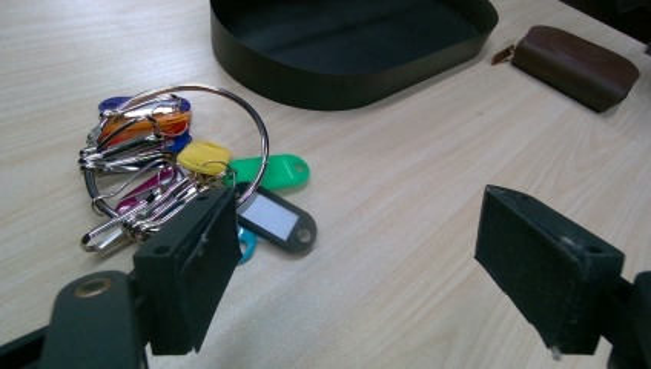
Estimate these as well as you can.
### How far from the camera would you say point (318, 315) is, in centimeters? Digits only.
14.5

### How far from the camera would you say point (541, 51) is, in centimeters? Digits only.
31.0

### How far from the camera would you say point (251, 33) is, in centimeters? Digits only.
26.4

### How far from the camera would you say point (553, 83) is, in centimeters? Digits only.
31.6

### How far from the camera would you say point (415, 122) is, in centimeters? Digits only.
24.1

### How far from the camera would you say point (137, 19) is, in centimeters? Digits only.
24.7

